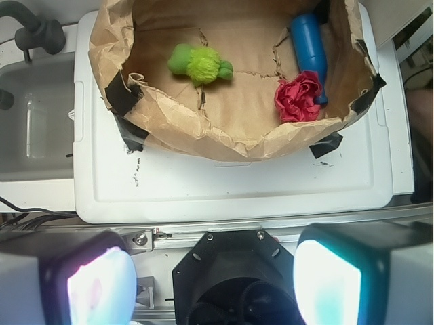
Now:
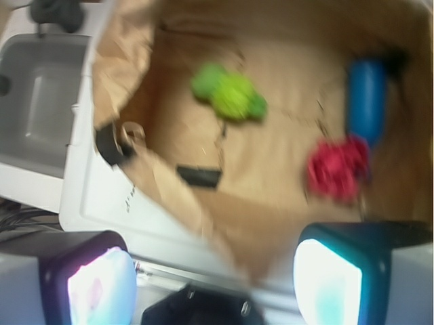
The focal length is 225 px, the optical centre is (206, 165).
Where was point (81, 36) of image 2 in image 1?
[66, 54]
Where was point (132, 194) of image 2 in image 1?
[138, 170]
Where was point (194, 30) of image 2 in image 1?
[161, 25]
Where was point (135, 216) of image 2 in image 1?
[145, 188]
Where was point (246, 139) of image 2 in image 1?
[222, 99]
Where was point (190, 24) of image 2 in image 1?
[156, 22]
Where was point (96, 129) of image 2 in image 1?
[106, 89]
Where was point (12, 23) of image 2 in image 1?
out of view
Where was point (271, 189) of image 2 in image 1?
[254, 134]
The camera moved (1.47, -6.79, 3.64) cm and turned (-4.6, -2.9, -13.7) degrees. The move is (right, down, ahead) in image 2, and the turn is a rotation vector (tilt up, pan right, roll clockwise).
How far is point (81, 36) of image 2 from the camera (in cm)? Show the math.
In image 1: (66, 54)
Lens distortion: too large to triangulate
Estimated depth ≈ 26.8 cm
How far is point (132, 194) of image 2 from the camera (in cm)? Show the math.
In image 1: (138, 170)
Lens distortion: small
Without the rotation = (138, 170) rotated by (4.6, 2.9, 13.7) degrees = (153, 137)
Parallax in y = 137 − 194 = -57 px
Pixels from centre = 137 − 165 = -28 px
Depth = (focal length × move down − pixels from centre × move ahead) ÷ parallax = (225 × (-6.79) − (-28) × 3.64) ÷ (-57) = (-1527.75 − (-101.92)) ÷ (-57) = -1425.83 ÷ (-57) = 25.0 cm
